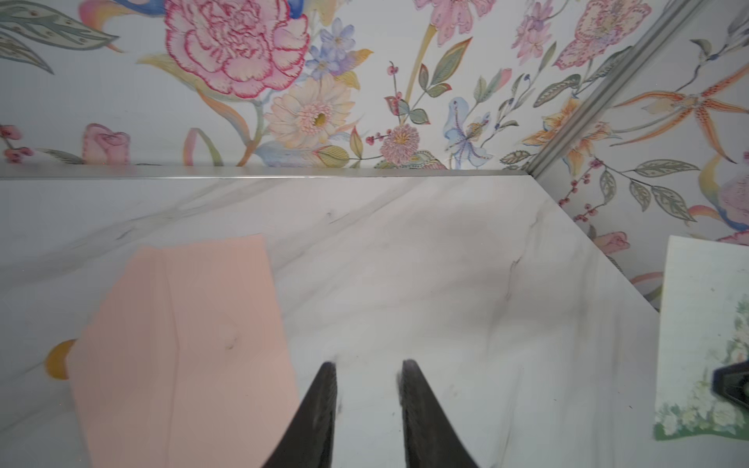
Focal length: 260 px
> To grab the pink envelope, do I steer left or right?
Left
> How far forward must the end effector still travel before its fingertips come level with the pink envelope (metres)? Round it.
Around 0.11 m
